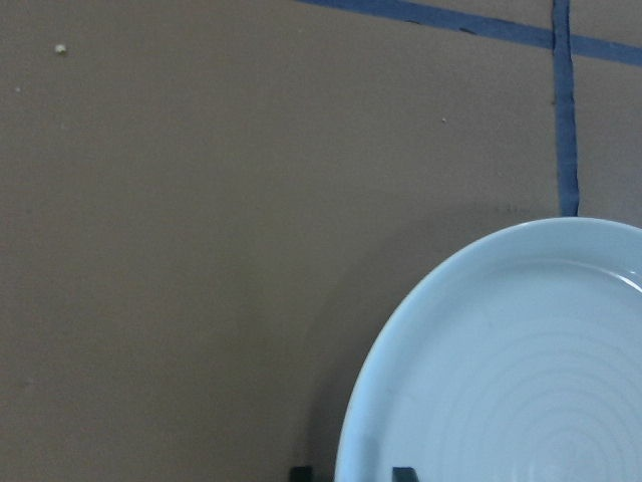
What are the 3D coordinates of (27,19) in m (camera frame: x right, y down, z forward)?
(-0.110, -0.084, 0.173)

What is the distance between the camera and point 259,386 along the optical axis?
0.539 feet

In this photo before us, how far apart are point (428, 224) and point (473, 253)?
0.024 meters

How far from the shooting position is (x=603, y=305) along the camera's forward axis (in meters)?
0.188

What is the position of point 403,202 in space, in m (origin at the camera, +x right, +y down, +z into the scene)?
(0.033, -0.017, 0.186)

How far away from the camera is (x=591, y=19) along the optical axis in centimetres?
22.0

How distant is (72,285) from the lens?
160 millimetres

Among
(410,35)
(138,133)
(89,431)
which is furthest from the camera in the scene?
(410,35)

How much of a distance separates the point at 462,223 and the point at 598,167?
0.236ft

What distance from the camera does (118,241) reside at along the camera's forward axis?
16.5 cm

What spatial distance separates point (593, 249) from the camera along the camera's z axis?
0.183 meters

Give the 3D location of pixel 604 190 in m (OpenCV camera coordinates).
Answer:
(0.124, -0.023, 0.204)

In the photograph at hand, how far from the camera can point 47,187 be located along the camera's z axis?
0.164m

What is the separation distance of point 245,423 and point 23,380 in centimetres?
7.4

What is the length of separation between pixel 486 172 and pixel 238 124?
103mm

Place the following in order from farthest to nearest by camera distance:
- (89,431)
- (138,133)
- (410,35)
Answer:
(410,35)
(138,133)
(89,431)

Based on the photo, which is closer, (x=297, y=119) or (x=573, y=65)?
(x=297, y=119)

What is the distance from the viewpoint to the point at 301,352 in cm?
16.9

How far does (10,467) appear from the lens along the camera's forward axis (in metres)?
0.147

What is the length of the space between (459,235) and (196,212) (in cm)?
10.4

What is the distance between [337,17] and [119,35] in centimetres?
8.7

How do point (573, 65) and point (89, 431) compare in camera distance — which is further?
point (573, 65)

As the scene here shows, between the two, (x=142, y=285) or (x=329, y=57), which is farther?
(x=329, y=57)
